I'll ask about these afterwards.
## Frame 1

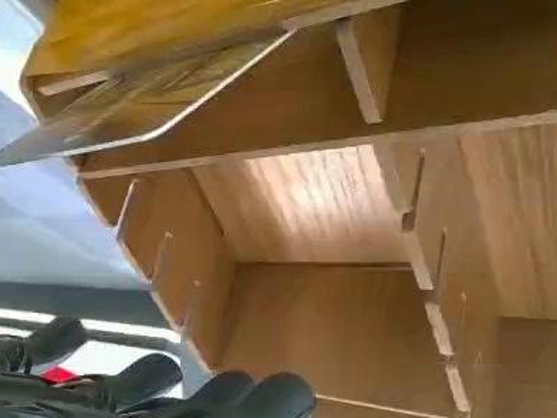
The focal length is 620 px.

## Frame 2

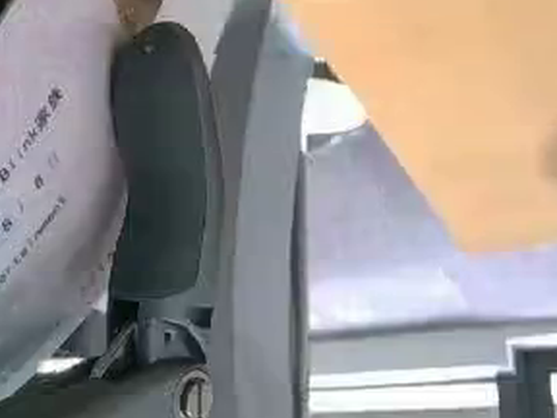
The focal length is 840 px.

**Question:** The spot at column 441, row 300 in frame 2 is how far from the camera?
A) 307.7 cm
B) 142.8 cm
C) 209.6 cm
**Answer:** A

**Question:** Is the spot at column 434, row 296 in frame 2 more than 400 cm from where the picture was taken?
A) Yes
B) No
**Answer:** B

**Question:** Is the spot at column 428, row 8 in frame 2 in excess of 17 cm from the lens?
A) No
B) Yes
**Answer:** B

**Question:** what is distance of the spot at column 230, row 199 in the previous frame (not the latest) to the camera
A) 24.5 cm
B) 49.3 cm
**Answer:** A

